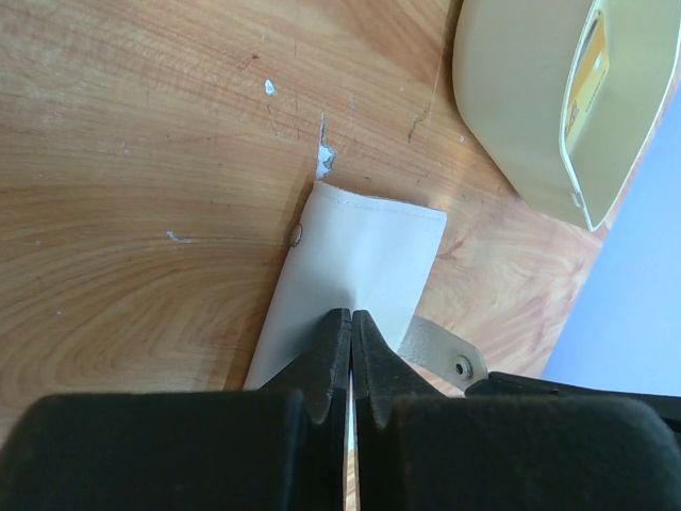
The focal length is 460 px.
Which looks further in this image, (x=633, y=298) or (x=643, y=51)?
(x=633, y=298)

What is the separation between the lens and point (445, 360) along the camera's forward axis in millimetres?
182

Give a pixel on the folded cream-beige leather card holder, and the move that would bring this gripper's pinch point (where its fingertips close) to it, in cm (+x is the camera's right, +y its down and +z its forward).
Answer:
[363,256], offset (0.4, -2.0, -0.3)

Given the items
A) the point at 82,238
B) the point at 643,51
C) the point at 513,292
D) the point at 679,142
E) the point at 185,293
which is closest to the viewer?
the point at 82,238

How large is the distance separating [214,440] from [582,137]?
1.005 ft

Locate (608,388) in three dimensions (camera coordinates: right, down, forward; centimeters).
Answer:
(40.9, 20.2, 68.2)

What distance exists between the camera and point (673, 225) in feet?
2.10

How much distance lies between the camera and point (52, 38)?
0.07m

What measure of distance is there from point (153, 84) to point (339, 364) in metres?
0.07

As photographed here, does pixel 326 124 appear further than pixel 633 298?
No

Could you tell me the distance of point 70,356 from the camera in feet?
0.31

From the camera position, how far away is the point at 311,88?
11.6 cm

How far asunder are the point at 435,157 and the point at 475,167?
0.132ft

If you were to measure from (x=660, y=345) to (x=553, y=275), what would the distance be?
0.34m

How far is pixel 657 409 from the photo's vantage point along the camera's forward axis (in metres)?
0.15

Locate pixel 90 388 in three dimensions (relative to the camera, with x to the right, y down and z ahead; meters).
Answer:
(-0.055, 0.029, 0.102)

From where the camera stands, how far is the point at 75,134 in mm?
80

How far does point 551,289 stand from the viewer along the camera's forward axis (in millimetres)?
466
